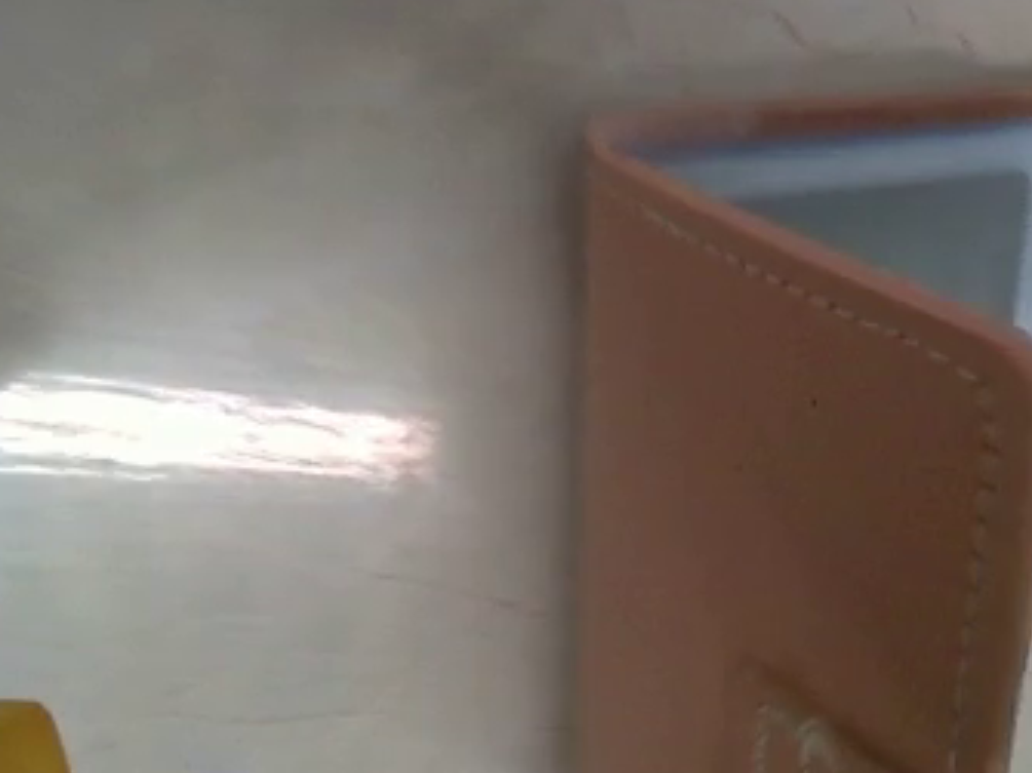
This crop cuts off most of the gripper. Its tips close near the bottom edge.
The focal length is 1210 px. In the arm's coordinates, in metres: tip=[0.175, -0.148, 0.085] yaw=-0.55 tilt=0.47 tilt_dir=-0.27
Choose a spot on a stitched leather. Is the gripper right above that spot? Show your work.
Stitched leather: at (824, 454)
Where the gripper would land: (393, 432)
Error right in the image ≈ 0.023 m
Error up in the image ≈ 0.016 m
Image right, in the arm's axes = (cos(yaw), sin(yaw)) = (cos(-0.55), sin(-0.55)) = (0.853, -0.523)
Image up, in the arm's axes = (-sin(yaw), cos(yaw)) = (0.523, 0.853)
Move = error right × image right + error up × image up = 0.023 × (0.853, -0.523) + 0.016 × (0.523, 0.853) = (0.028, 0.002) m
Target = tip + move = (0.175, -0.148) + (0.028, 0.002) = (0.203, -0.146) m
Length of the move = √(0.028² + 0.002²) = 0.028 m
Lined up (within 0.02 m)? 0.028 ≥ 0.02, so no
